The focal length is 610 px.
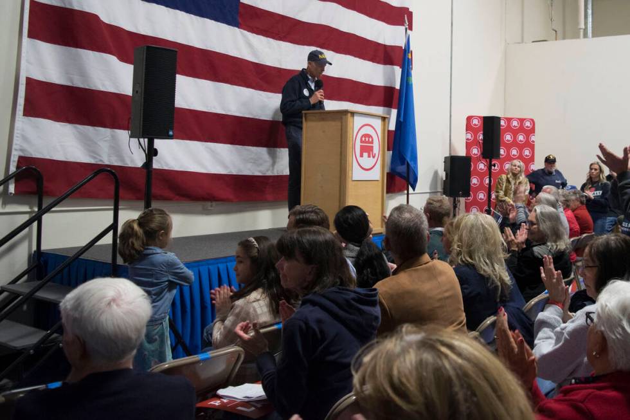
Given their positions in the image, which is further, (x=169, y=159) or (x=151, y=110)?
(x=169, y=159)

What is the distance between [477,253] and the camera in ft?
9.55

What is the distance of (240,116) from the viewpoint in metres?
5.66

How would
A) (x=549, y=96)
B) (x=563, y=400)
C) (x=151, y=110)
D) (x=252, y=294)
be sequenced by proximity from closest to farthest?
(x=563, y=400) < (x=252, y=294) < (x=151, y=110) < (x=549, y=96)

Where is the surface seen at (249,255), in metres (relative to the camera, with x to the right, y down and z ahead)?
(-0.28, 0.20, 2.61)

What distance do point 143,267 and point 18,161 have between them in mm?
1520

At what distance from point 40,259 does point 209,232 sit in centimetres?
170

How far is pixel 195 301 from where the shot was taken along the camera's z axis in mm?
3986

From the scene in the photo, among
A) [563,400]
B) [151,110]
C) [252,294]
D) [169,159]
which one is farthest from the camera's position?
[169,159]

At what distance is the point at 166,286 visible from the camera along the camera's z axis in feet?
10.7

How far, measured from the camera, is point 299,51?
6344 millimetres

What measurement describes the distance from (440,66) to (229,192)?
16.2ft

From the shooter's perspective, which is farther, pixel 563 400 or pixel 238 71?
pixel 238 71

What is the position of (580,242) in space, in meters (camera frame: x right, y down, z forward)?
(2.01, 0.25, 4.59)

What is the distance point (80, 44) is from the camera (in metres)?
4.32

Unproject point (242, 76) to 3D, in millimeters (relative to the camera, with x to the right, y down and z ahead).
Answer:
(-683, -1252, 5680)

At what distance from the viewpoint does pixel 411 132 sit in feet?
25.0

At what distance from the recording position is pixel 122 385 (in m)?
1.34

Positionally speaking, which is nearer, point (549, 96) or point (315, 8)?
point (315, 8)

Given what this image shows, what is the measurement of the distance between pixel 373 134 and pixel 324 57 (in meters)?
0.87

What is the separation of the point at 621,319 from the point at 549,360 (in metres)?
0.61

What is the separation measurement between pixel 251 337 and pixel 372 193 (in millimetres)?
3835

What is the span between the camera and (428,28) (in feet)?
29.0
